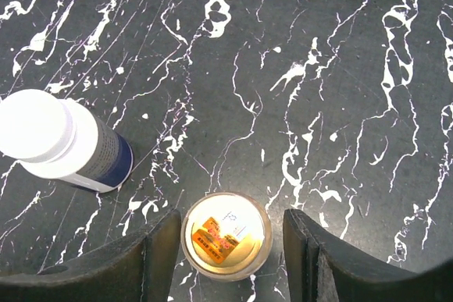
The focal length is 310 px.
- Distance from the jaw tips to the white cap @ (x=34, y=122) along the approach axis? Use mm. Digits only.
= 45
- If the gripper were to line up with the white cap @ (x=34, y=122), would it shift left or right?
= left
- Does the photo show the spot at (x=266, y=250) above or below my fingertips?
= below
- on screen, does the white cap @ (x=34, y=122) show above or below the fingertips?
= above
